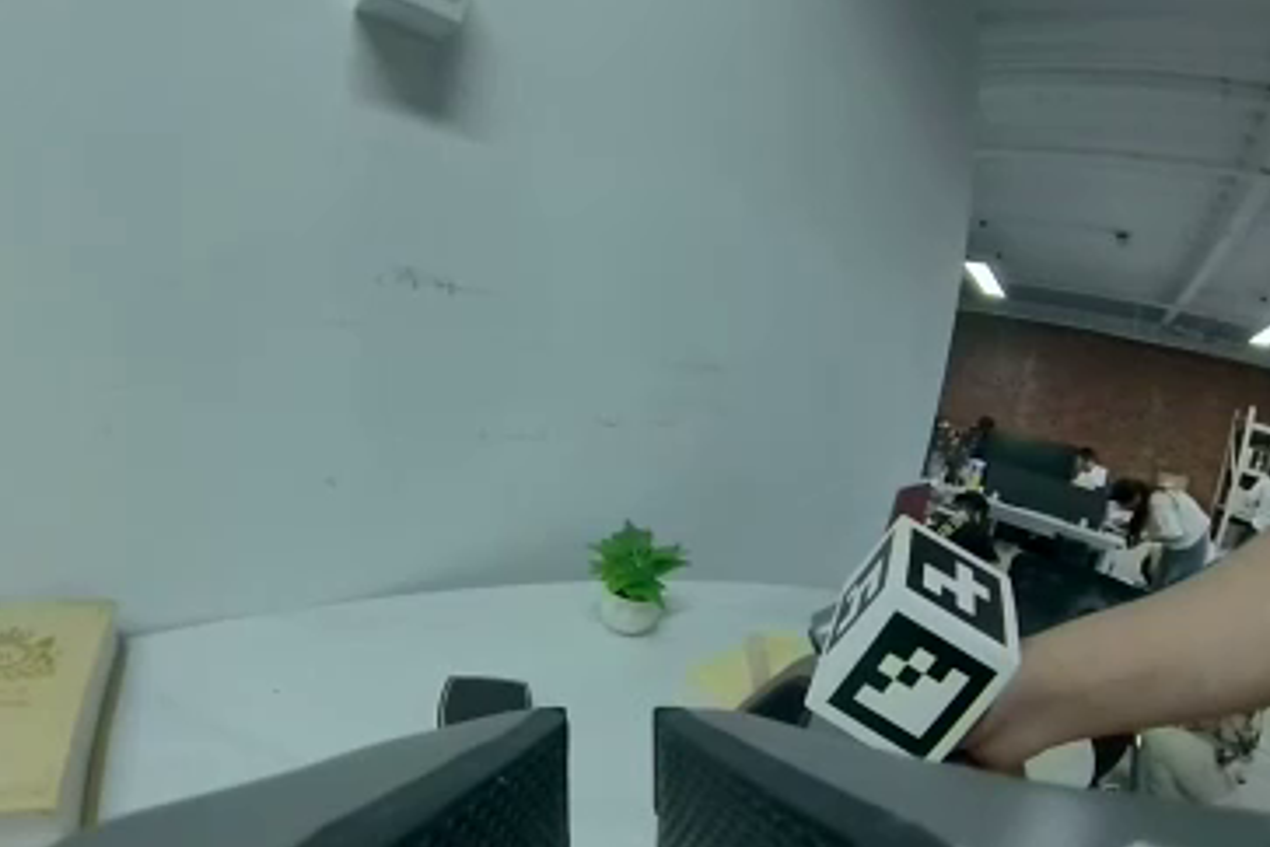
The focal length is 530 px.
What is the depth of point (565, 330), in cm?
58.7
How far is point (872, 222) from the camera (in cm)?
107.5
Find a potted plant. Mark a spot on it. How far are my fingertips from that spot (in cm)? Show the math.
Where the fingertips would meet: pixel (652, 701), depth: about 11.0 cm
Potted plant: pixel (635, 572), depth: about 49.9 cm
Ahead = object depth - fingertip depth = 49.9 - 11.0 = 38.9 cm
Right of the fingertips: about 1.0 cm
Down from the fingertips: about 5.5 cm
Distance = sqrt(ahead^2 + right^2 + down^2) = sqrt(38.9^2 + 1.0^2 + 5.5^2) = 39.3 cm
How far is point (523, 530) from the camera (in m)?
0.62
